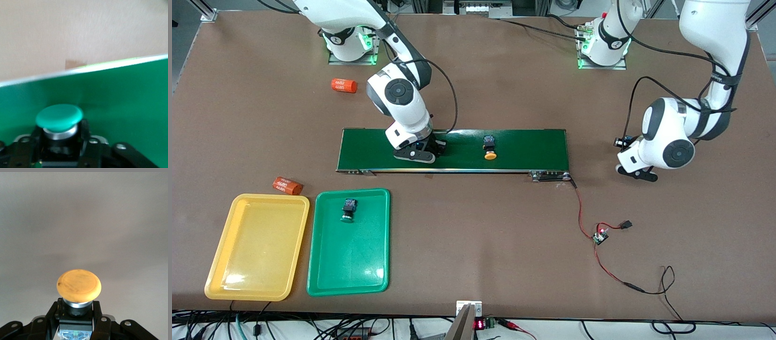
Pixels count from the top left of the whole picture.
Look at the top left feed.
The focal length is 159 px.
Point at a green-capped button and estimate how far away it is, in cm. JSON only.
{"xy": [59, 118], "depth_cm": 12.9}
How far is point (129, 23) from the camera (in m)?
0.205
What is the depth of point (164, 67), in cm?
13.7
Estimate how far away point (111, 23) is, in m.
0.208
